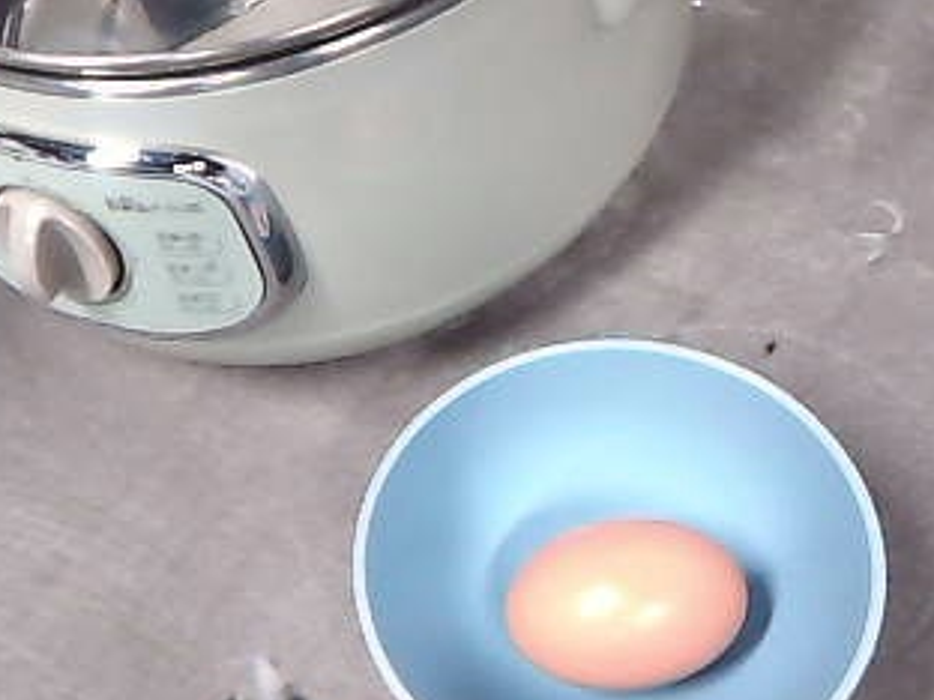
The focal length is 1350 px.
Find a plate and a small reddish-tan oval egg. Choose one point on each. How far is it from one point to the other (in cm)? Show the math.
Plate: pixel (441, 620), depth ≈ 35.3 cm
Small reddish-tan oval egg: pixel (627, 602), depth ≈ 33.2 cm
Offset across the image ≈ 4.3 cm
Depth offset = 35.3 - 33.2 = 2.1 cm
Straight-line distance = sqrt(offset across the image^2 + depth offset^2) = sqrt(4.3^2 + 2.1^2) = 4.8 cm
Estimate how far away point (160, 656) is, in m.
0.393
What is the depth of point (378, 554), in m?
0.338
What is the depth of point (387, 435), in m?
0.413
